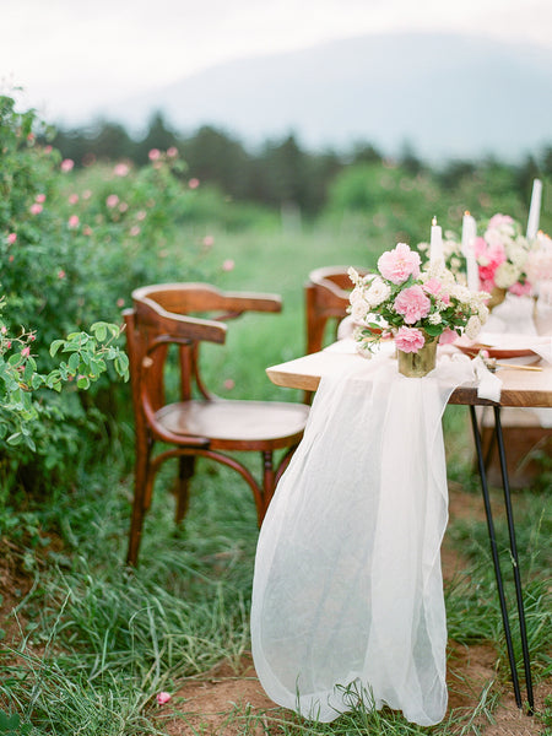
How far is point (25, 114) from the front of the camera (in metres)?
2.66

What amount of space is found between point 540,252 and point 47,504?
1.91 meters

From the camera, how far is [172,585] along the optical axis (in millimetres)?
2504

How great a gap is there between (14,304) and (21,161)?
2.17ft

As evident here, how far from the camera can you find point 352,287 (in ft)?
10.6

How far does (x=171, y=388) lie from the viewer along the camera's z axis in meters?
3.49

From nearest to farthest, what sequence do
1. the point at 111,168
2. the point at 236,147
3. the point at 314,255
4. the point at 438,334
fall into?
the point at 438,334
the point at 111,168
the point at 314,255
the point at 236,147

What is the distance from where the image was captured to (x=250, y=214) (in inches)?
476

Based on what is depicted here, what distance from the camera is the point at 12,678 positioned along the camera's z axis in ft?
5.98

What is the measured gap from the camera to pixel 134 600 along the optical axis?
2.27 metres

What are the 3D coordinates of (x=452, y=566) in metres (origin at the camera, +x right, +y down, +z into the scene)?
(0.64, 0.72, 2.66)

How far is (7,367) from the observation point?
5.28 feet

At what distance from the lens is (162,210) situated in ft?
11.5

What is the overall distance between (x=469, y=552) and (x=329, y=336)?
2.31 metres

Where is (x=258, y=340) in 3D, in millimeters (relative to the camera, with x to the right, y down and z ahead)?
(-120, -186, 4957)

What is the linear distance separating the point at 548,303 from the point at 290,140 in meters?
10.8

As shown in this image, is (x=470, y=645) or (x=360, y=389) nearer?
(x=360, y=389)

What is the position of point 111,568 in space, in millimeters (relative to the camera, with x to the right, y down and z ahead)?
(-545, 662, 2432)

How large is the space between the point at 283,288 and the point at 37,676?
543 centimetres

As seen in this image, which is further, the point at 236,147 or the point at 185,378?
the point at 236,147

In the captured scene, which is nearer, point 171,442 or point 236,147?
point 171,442

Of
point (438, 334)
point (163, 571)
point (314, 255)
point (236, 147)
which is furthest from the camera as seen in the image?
point (236, 147)

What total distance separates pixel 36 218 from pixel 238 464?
4.29 ft
